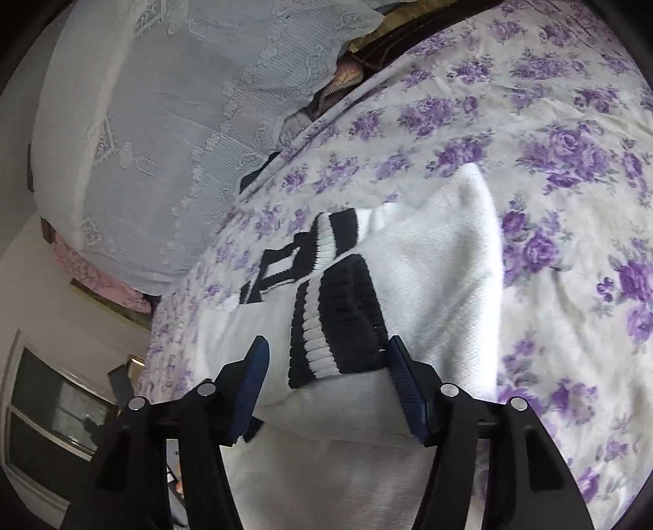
Q: Give the pixel coordinates of a can. Answer in JSON.
A: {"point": null}
Q: Pixel (363, 478) and pixel (406, 151): which one is nearer to the camera? Answer in JSON.
A: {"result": "pixel (363, 478)"}
Q: Can you see whether pixel (256, 108) or the striped cuff at (334, 322) is farther from the camera? Answer in JSON.
A: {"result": "pixel (256, 108)"}
Q: Work out how far pixel (322, 233) is from the camera's viewpoint. [cm] Answer in JSON.
A: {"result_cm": 22.3}
